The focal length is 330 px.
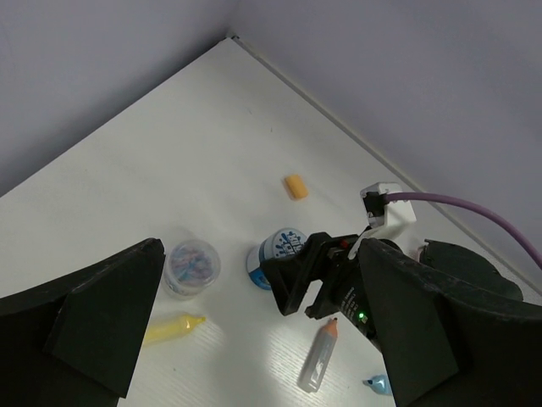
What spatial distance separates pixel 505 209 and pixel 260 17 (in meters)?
0.638

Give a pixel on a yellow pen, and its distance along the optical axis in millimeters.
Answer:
(174, 327), 361 millimeters

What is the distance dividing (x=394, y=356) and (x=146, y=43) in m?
0.478

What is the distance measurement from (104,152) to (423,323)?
0.432m

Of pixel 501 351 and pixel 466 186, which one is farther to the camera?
pixel 466 186

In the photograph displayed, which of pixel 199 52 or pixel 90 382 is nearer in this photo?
pixel 90 382

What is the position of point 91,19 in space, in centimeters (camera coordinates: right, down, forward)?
(-18.2, -18.9, 32.8)

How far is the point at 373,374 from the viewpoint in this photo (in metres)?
0.461

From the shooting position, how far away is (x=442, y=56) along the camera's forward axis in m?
0.552

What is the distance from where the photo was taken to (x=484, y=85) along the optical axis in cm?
55.4

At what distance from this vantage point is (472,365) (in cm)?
6.7

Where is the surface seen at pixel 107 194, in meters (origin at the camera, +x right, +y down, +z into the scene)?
(-0.202, -0.017, 0.399)

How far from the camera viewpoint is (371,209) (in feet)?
1.008

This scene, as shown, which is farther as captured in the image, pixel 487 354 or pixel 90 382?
pixel 90 382

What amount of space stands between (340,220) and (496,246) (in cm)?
45.4

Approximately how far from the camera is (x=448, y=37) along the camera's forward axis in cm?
53.0

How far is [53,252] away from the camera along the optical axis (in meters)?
0.346

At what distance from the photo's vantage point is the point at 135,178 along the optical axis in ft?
1.395
